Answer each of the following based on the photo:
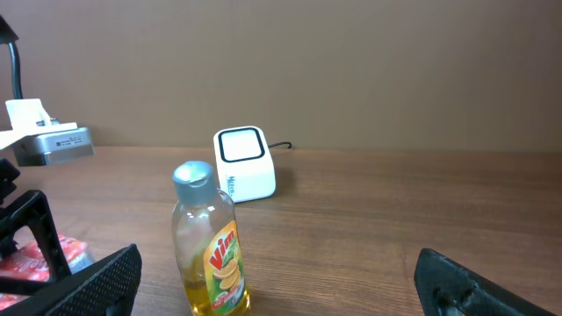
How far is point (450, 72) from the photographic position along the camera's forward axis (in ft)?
1.691

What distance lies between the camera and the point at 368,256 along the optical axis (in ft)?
1.116

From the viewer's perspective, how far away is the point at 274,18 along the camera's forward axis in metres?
0.533

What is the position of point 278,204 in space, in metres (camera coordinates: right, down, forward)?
(0.001, 0.076, 0.452)

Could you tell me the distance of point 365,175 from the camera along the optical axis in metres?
0.516

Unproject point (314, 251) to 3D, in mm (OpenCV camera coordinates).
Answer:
(46, 118, 355)

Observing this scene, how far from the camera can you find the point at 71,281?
0.223 feet

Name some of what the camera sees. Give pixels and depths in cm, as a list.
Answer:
- bottle [215,241]: 23.4 cm

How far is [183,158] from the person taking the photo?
0.637 m

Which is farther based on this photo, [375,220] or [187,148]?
[187,148]

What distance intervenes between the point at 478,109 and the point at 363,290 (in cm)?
44.1

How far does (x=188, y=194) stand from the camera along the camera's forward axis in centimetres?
21.7

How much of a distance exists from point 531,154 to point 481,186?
0.618 ft

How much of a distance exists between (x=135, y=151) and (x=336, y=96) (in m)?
0.493

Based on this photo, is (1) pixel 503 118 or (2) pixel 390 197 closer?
(2) pixel 390 197

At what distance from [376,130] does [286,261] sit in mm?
363

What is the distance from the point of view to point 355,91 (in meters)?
0.565

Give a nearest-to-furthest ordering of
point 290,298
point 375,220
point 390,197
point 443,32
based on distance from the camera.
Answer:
point 290,298 → point 375,220 → point 390,197 → point 443,32
